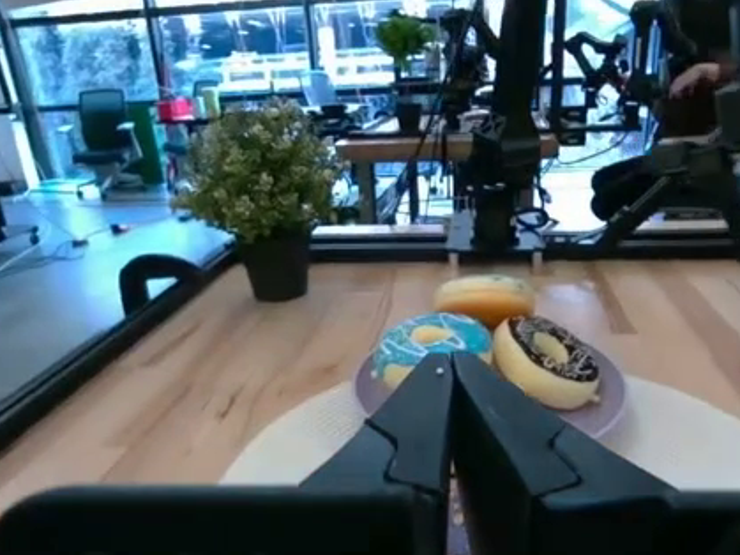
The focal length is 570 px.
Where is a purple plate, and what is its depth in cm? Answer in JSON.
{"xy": [596, 418], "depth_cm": 39.4}
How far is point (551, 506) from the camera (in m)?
0.056
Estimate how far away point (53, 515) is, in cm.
3.5
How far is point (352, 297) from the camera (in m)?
0.661
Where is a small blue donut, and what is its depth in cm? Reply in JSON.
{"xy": [435, 331], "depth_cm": 41.6}
